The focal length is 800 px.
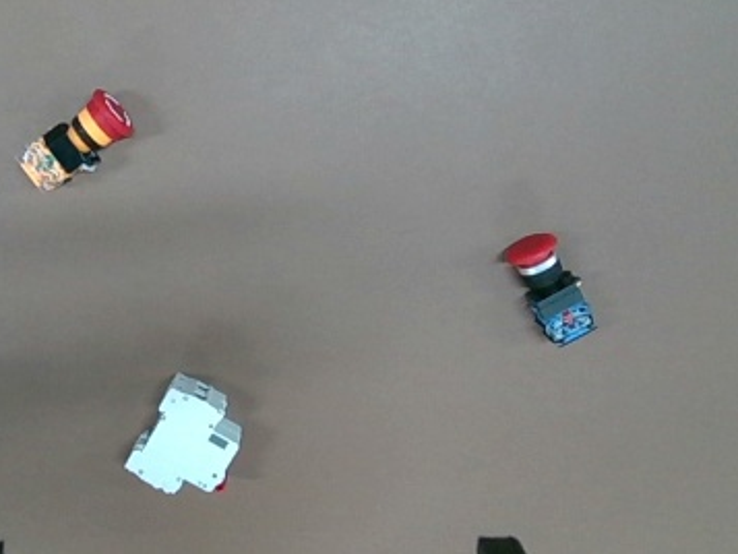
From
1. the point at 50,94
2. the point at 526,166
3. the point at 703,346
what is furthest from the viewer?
the point at 703,346

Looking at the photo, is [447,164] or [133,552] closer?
[447,164]

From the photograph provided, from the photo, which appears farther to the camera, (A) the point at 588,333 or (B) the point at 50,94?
(A) the point at 588,333

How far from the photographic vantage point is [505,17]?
57.1 cm

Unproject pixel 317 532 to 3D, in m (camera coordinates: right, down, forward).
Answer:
(-0.042, 0.205, 0.643)

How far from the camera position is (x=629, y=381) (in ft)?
2.095

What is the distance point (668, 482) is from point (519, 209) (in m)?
0.255

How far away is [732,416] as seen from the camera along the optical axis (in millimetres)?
653

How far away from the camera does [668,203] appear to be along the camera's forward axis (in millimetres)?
611

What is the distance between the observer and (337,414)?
0.623m

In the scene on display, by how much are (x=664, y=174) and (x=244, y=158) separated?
1.008 ft

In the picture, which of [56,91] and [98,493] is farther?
[98,493]

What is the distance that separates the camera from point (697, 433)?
65.3cm

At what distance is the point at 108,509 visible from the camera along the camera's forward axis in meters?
0.622

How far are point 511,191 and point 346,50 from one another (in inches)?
6.22

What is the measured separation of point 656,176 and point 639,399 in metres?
0.173

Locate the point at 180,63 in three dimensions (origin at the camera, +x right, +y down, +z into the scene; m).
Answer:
(-0.134, -0.152, 0.555)

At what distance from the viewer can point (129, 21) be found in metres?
0.546

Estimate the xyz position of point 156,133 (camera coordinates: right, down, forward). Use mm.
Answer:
(-154, -104, 564)

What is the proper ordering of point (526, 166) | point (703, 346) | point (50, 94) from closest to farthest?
point (50, 94)
point (526, 166)
point (703, 346)

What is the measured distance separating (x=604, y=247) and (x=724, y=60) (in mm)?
155

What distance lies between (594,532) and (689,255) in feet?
0.766

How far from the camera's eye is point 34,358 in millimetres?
591
